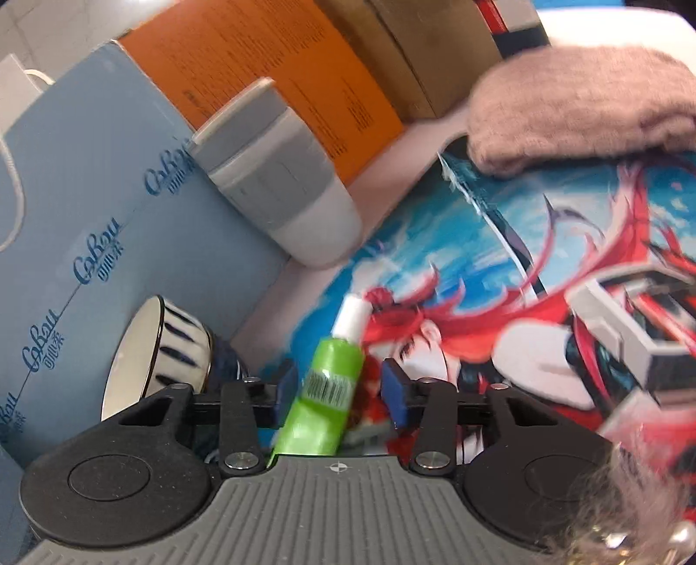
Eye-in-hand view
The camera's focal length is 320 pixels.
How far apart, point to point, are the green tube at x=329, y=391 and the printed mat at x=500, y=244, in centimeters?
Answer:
13.3 centimeters
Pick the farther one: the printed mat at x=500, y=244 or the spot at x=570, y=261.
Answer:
the printed mat at x=500, y=244
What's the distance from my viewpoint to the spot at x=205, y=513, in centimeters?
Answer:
4.3 centimeters
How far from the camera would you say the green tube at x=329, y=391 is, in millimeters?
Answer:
153 millimeters
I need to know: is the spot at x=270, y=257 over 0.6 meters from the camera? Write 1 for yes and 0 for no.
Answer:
0
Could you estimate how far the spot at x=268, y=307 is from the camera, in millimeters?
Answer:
284 millimeters
